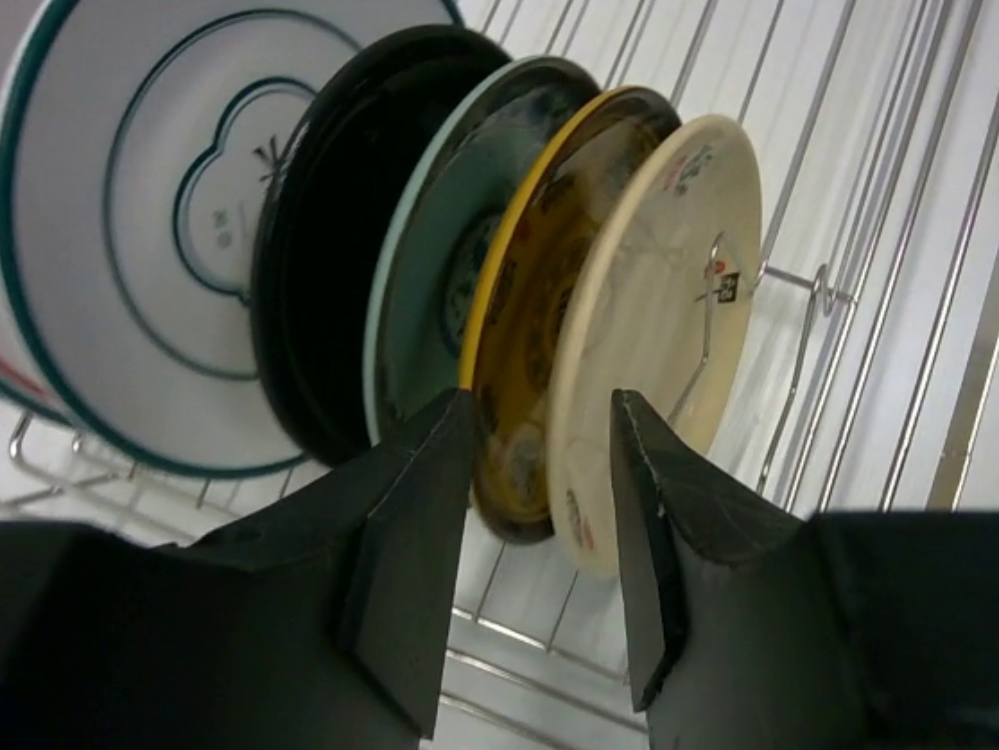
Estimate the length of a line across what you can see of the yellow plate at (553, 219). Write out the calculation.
Actual span ≈ 12.1 cm
Edge pixels: (481, 514), (613, 91)
Span in pixels = √((613 − 481)² + (514 − 91)²) = 443 px
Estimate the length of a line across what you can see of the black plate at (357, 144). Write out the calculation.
Actual span ≈ 11.6 cm
Edge pixels: (281, 420), (424, 27)
Span in pixels = √((424 − 281)² + (420 − 27)²) = 418 px
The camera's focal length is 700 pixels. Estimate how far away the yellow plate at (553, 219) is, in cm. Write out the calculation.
Depth = focal length × actual span ÷ span in pixels = 700 × 12.1 ÷ 443 = 19.1 cm
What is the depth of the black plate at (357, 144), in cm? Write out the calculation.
Depth = focal length × actual span ÷ span in pixels = 700 × 11.6 ÷ 418 = 19.4 cm
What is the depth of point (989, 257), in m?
0.310
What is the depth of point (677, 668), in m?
0.060
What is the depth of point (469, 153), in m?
0.185
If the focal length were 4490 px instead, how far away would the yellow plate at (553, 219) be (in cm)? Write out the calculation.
Depth = focal length × actual span ÷ span in pixels = 4490 × 12.1 ÷ 443 = 122.6 cm
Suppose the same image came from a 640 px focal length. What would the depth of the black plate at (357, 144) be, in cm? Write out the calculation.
Depth = focal length × actual span ÷ span in pixels = 640 × 11.6 ÷ 418 = 17.8 cm
